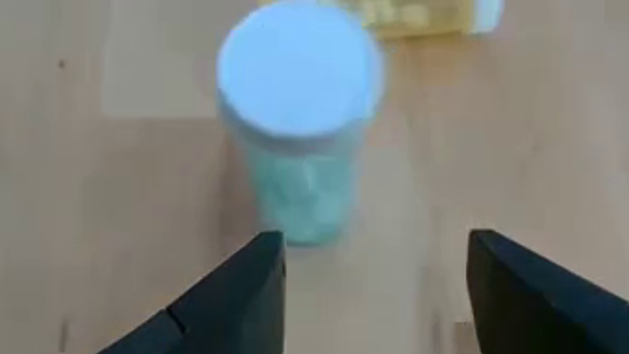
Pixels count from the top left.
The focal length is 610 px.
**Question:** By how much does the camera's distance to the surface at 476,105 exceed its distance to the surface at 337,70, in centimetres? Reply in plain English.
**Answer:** Depth difference is 6.8cm.

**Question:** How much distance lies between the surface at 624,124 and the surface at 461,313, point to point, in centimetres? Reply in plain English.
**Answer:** About 7.1cm apart.

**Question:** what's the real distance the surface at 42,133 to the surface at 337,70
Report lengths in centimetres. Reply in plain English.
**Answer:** Approximately 9.9cm.

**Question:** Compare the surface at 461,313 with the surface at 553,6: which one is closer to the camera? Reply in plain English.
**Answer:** The surface at 461,313, it seems.

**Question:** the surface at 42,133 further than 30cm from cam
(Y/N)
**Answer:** N

